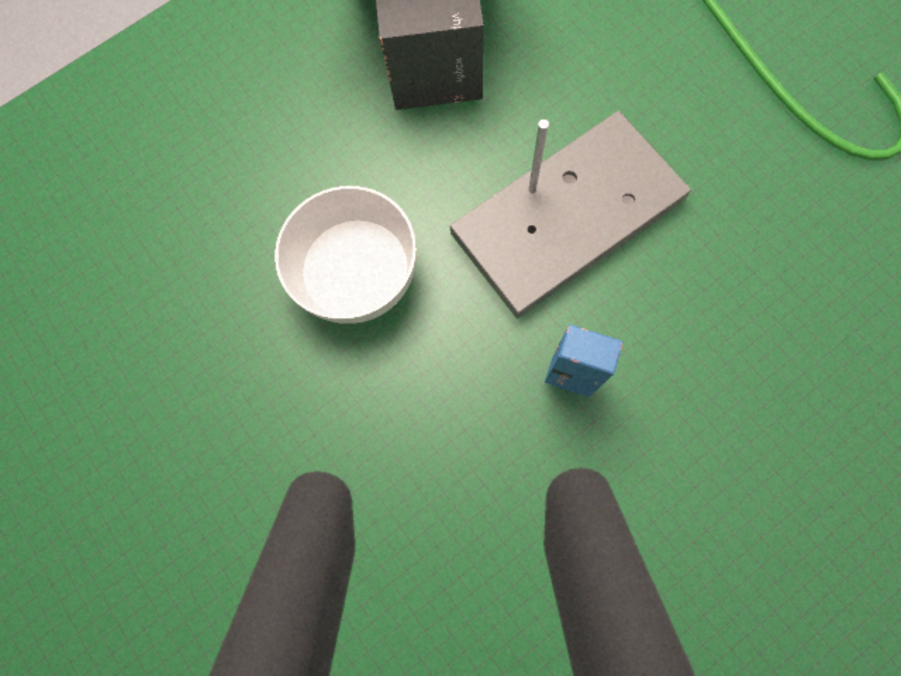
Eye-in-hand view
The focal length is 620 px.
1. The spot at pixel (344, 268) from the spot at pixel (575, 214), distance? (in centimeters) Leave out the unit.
13.6
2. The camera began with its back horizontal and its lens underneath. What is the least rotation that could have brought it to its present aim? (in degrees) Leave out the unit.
15
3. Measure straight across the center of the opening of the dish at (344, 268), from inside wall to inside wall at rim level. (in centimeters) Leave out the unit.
7.3
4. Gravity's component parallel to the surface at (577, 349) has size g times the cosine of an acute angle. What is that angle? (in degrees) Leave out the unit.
90
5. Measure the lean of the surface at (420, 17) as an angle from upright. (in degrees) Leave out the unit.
90
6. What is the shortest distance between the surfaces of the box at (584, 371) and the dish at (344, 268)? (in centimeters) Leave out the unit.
8.5
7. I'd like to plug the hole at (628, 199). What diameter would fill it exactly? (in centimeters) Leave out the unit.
0.8
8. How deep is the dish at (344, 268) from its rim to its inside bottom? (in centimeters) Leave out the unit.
2.7
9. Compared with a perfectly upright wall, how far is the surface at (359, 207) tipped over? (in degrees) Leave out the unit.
17
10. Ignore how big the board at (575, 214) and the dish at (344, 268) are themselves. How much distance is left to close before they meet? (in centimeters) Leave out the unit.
2.4
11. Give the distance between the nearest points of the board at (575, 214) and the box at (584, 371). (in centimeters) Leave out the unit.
2.9
